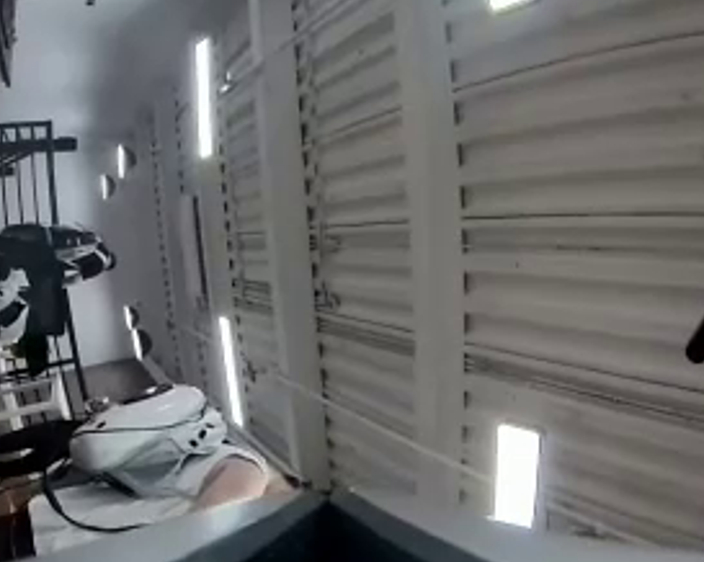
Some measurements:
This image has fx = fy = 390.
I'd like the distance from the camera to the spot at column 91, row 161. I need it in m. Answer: about 5.05 metres
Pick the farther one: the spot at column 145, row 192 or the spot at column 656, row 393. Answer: the spot at column 145, row 192
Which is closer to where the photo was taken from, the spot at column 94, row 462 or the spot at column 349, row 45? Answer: the spot at column 94, row 462
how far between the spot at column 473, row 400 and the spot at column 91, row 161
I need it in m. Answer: about 6.03 metres
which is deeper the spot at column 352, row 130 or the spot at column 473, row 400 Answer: the spot at column 352, row 130
